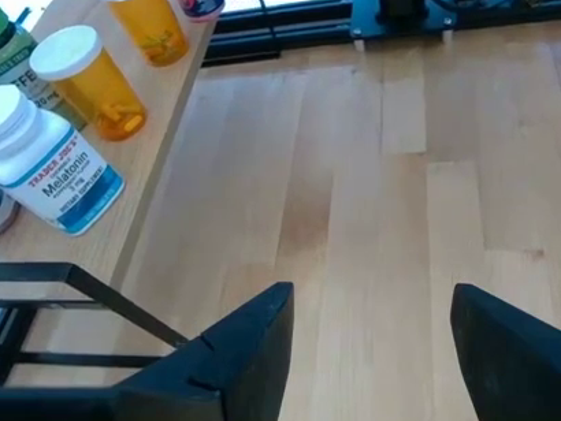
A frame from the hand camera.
Along the tool's pointing axis, how far past the tip is the black frame rail at pixel x=0, y=350?
A. 414 millimeters
B. 232 millimeters
Answer: B
What do the fingertips have to move, sideways, up/down and forward/back, to reach the white cap at pixel x=67, y=49?
A. 175 millimeters right, then 67 millimeters up, then 194 millimeters forward
B. 175 millimeters left, then 67 millimeters down, then 194 millimeters forward
C. 175 millimeters left, then 67 millimeters up, then 194 millimeters forward
D. 175 millimeters right, then 67 millimeters down, then 194 millimeters forward
Answer: C
Which direction and how far sideways to align the fingertips with the black frame rail at pixel x=0, y=350?
A. 308 millimeters right
B. 308 millimeters left
Answer: B
